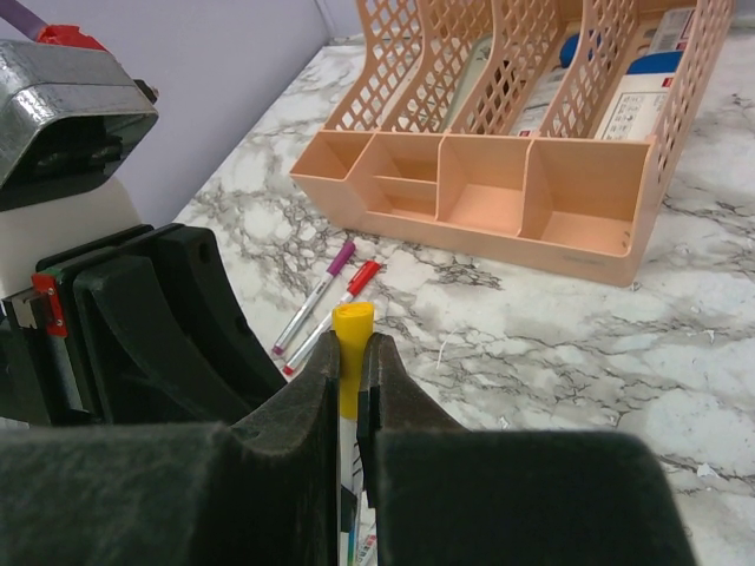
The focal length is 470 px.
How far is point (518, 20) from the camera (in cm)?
45.0
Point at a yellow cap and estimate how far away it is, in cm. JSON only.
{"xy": [352, 317], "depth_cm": 13.6}
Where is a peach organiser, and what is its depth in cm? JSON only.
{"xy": [557, 199], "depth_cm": 39.8}
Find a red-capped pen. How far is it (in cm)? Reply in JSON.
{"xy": [371, 268], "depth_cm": 46.9}
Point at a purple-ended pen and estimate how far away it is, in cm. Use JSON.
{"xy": [349, 248], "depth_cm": 49.9}
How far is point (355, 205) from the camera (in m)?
0.467
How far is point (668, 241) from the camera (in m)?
0.356
